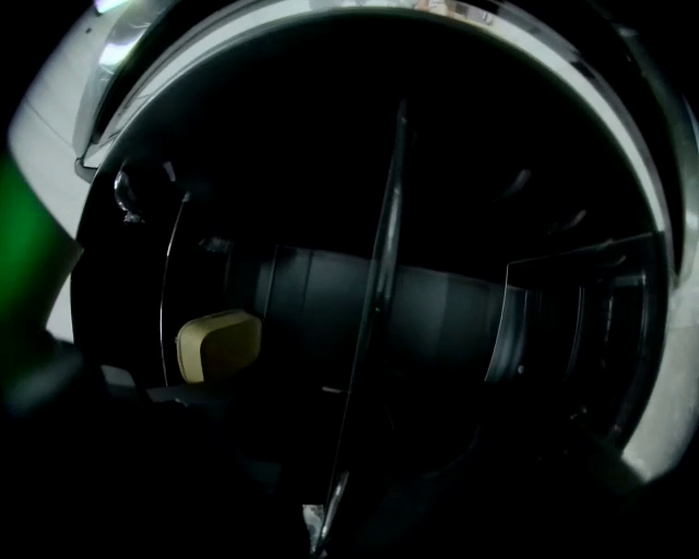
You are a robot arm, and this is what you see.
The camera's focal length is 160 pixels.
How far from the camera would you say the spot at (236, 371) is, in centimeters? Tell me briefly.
The camera is 23.2 cm from the spot at (236, 371).
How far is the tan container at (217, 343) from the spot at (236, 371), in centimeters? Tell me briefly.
Somewhere around 7.4 cm.
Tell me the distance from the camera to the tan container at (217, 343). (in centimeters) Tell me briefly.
Looks like 19.8 cm.
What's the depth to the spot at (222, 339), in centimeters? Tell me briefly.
Roughly 20.7 cm.
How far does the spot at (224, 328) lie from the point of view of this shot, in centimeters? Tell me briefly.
About 21.2 cm.
